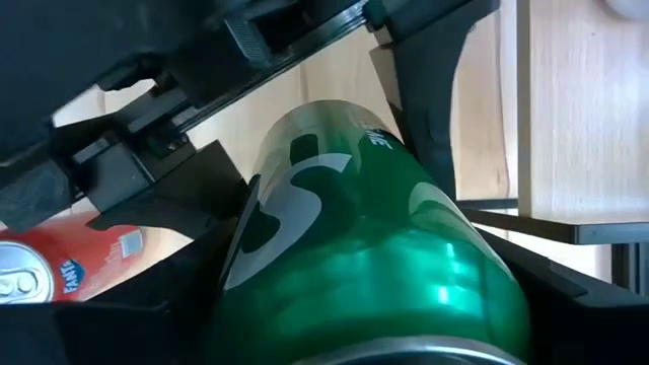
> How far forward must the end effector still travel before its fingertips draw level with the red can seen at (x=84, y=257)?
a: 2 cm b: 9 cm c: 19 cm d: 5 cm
b
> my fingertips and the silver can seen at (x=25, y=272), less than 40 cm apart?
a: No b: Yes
b
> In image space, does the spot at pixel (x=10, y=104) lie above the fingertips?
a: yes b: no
a
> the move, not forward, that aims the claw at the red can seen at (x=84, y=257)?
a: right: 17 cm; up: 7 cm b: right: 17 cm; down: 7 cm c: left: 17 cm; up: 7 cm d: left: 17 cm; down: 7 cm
d
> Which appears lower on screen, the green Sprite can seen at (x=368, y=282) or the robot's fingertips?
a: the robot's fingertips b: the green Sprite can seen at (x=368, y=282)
b
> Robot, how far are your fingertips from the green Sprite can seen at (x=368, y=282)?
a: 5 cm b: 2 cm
a
